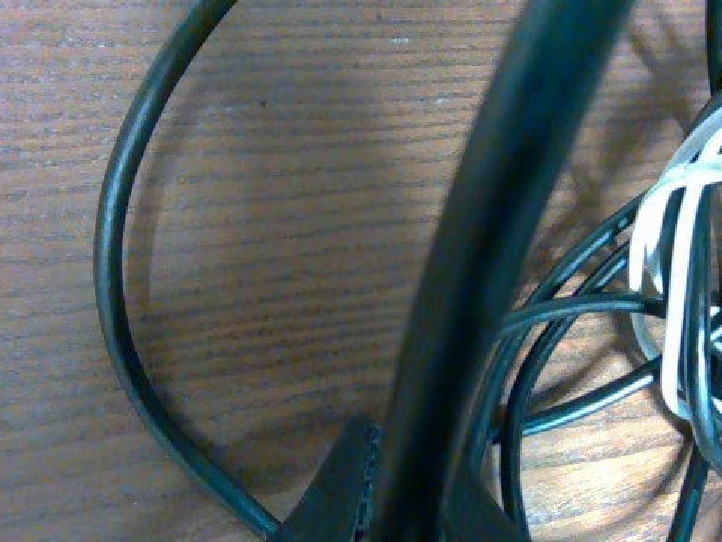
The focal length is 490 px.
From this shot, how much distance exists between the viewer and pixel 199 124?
0.11 metres

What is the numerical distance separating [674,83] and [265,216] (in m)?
0.12

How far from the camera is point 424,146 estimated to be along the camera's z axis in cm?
11.8

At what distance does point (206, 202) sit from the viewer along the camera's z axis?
0.11 m

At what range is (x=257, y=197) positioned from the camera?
11.0 cm

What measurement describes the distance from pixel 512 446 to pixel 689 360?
0.137ft

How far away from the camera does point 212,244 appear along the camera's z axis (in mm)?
107

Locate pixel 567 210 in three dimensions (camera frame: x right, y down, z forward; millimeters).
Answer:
(54, -16, 123)

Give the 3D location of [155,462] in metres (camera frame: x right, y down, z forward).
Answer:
(-0.042, 0.039, 0.102)

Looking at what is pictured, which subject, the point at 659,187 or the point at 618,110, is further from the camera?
the point at 618,110

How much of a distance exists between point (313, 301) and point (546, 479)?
2.84 inches

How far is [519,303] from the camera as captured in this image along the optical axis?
0.12m

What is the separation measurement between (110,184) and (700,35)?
162mm

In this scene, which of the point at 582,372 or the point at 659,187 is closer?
the point at 659,187

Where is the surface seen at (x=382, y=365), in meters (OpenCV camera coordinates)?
(0.005, 0.022, 0.112)

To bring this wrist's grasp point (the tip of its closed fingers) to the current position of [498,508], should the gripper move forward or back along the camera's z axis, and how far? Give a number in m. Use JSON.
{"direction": "back", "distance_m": 0.033}

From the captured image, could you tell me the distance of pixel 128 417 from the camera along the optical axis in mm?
102

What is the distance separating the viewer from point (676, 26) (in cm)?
13.4

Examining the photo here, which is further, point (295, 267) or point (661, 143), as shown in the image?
point (661, 143)

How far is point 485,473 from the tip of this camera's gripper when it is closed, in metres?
0.03

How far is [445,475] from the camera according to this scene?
0.07 meters

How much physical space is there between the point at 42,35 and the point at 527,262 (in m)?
0.12

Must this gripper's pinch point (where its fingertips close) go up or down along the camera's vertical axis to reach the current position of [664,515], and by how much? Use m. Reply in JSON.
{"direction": "down", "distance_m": 0.031}

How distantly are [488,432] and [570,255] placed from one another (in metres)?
0.05

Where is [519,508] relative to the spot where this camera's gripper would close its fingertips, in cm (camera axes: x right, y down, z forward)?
(3.0, 1.9, 1.2)
